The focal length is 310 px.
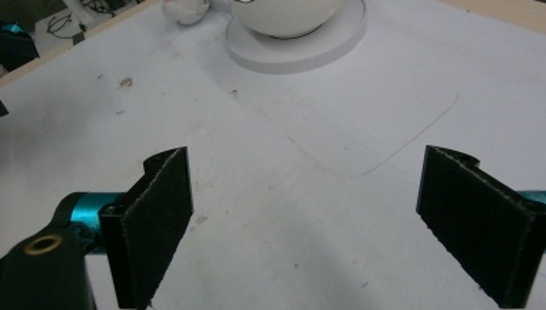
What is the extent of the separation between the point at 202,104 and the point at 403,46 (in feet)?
0.689

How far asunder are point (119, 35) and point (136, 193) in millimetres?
488

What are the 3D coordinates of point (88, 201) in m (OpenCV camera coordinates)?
(-0.044, 0.011, 0.073)

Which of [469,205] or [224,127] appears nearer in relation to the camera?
[469,205]

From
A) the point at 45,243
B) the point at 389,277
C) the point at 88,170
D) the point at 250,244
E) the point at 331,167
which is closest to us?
the point at 45,243

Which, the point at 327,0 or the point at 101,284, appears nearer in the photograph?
the point at 101,284

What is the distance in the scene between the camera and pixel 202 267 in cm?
21.5

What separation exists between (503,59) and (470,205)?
10.16 inches

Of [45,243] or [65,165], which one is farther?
[65,165]

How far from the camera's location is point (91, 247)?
0.218ft

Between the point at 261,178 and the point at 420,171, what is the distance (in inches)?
4.62

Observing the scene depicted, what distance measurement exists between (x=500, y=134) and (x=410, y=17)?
0.172 m

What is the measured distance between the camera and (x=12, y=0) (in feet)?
6.718

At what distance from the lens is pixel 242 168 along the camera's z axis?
0.259 meters

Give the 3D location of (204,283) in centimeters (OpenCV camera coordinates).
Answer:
(-4.6, 8.6, 20.8)

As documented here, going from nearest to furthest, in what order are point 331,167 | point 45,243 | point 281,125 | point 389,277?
point 45,243, point 389,277, point 331,167, point 281,125

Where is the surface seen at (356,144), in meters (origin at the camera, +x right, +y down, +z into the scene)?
(0.066, -0.009, 0.248)

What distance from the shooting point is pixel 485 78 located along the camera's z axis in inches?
10.20

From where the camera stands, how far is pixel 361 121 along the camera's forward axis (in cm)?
26.1

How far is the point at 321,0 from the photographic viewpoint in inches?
11.33

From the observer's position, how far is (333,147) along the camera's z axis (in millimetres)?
251

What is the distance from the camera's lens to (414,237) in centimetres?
19.4

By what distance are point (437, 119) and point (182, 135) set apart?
225mm
